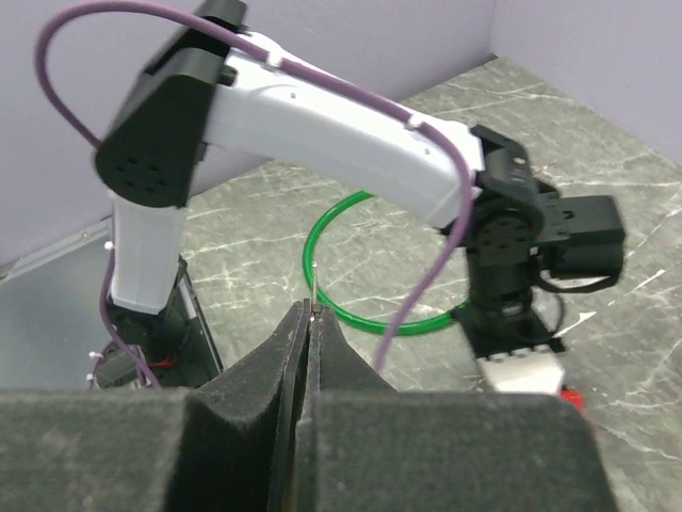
point (x=408, y=447) camera range: 0.031 m.
foreground pick, point (x=271, y=213) vs point (x=125, y=51): Point (x=125, y=51).
measured distance point (x=271, y=213) to point (x=125, y=51): 0.305 m.
point (x=293, y=275) depth: 0.660 m.
